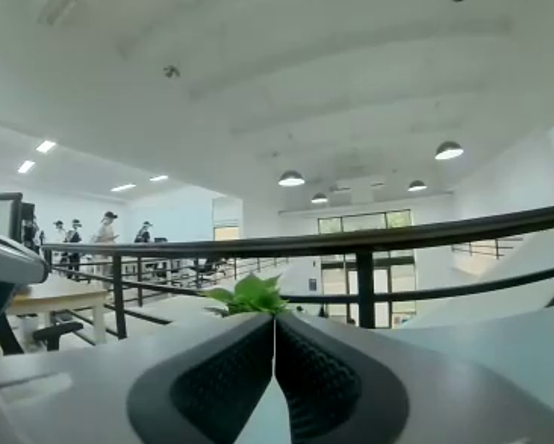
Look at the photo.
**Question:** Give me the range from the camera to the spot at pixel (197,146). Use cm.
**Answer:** 432.0

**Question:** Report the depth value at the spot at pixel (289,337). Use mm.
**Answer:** 107

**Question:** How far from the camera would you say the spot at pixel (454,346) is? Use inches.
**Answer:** 15.8

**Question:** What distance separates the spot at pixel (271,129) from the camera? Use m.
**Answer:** 4.910

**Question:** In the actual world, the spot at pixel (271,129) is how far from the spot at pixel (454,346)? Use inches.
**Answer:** 201.3

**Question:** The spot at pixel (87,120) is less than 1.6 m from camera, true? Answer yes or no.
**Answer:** no

